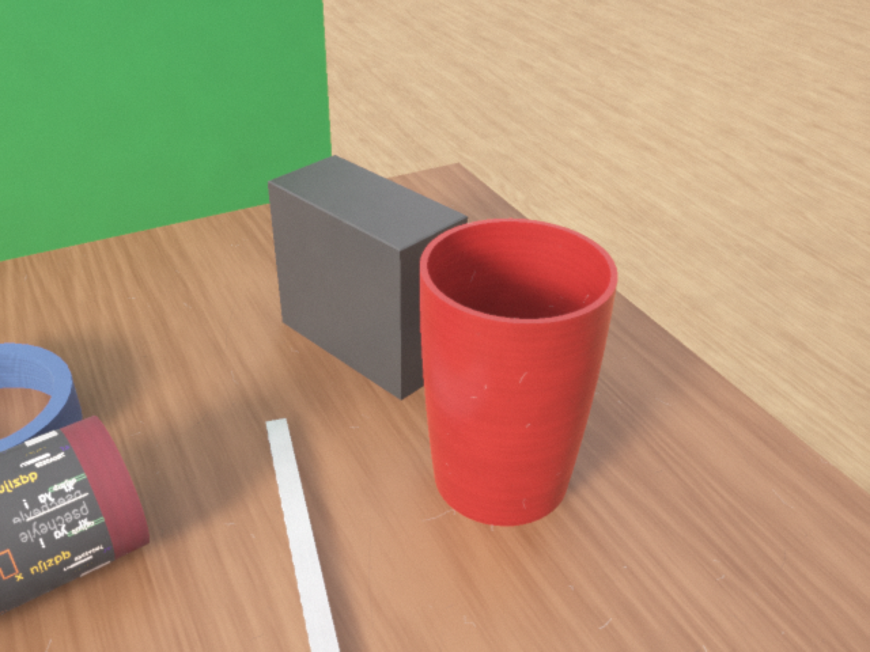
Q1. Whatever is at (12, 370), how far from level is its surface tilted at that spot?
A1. 90 deg.

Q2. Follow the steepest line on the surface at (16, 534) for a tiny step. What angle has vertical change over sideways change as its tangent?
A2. 53 deg.

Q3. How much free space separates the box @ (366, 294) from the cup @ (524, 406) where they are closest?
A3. 3 cm.

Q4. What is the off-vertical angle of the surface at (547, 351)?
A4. 1 deg.

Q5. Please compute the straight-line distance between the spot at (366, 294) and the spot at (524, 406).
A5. 13 cm.

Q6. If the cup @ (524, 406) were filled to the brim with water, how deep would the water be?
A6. 12 cm.

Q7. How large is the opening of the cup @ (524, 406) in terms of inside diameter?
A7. 7 cm.

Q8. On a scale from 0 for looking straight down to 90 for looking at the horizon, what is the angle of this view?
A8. 54 deg.

